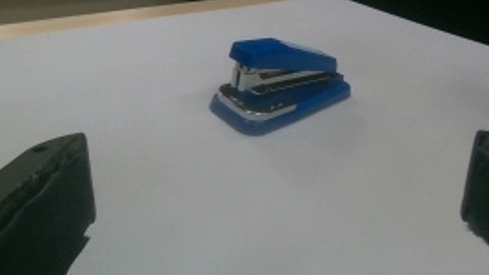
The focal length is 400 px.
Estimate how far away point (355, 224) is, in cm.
23.1
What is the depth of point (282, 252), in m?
0.21
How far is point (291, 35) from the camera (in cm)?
49.8
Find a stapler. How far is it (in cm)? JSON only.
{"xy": [288, 82], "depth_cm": 32.2}
